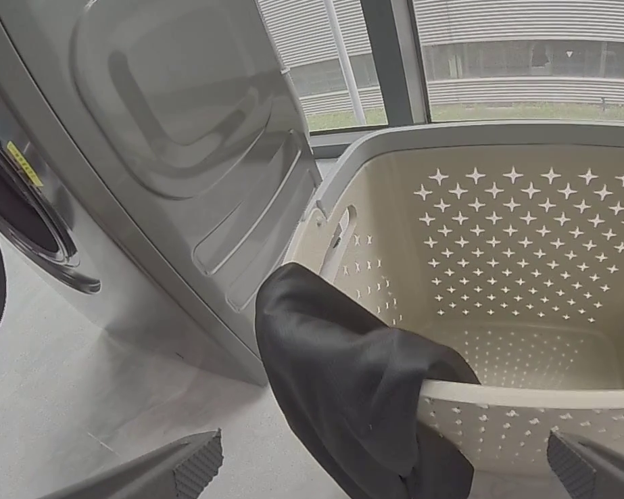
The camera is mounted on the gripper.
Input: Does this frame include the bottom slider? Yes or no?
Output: no
Input: Give an estimate of the distance between the surface at 572,352 and the surface at 131,180. (in m) Just the number.
Output: 0.614
Input: Estimate the camera's range to the black garment at 350,390. (in m) Just the number.
Output: 0.175
